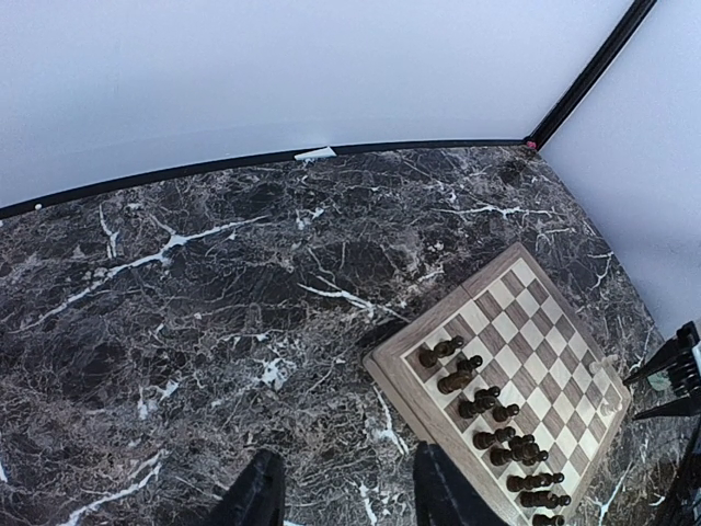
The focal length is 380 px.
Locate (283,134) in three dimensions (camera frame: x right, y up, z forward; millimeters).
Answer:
(-75, 168, 464)

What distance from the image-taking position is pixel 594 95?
64.5 cm

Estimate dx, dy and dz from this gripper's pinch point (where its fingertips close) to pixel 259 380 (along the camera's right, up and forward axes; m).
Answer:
(-0.073, -0.046, 0.216)

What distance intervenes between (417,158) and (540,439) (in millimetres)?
423

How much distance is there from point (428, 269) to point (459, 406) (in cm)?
17.1

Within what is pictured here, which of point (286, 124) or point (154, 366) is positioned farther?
point (286, 124)

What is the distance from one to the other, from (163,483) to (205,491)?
0.111ft

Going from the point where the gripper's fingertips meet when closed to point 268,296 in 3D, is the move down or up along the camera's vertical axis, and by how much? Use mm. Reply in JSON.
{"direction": "up", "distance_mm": 23}

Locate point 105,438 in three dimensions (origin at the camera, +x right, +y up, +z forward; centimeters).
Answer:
(-18.8, -13.9, 23.8)

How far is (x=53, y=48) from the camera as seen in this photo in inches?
8.75

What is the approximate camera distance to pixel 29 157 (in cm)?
28.9

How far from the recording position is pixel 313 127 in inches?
18.87

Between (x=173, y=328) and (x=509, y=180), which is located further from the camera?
(x=509, y=180)

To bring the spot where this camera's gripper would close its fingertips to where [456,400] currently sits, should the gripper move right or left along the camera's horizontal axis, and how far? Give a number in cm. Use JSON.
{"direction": "right", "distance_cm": 10.6}

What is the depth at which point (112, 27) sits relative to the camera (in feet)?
0.790

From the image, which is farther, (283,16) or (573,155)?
(573,155)

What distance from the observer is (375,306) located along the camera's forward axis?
1.269 feet

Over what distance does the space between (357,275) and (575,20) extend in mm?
600

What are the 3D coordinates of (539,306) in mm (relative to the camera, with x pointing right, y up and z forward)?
(250, -53, 427)

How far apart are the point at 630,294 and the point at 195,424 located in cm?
75.2

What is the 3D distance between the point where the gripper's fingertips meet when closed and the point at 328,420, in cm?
23.1

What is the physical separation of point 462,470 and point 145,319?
315 mm

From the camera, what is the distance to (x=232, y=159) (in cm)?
45.2

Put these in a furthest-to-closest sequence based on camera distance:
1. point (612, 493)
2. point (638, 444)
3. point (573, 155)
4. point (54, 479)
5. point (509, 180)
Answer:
point (573, 155) > point (509, 180) > point (638, 444) > point (612, 493) > point (54, 479)

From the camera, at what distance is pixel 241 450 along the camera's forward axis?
272 mm

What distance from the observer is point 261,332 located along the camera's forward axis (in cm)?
33.3

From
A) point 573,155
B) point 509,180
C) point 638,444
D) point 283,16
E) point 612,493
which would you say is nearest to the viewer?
point 283,16
